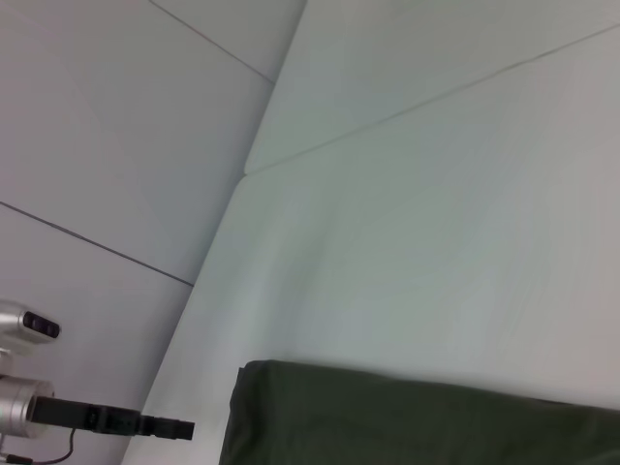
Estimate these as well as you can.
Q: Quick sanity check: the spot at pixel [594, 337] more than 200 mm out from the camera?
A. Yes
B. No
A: A
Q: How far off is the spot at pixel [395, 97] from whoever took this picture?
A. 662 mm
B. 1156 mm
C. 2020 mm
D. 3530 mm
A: A
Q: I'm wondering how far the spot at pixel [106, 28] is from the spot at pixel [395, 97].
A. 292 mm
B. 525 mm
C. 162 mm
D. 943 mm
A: B
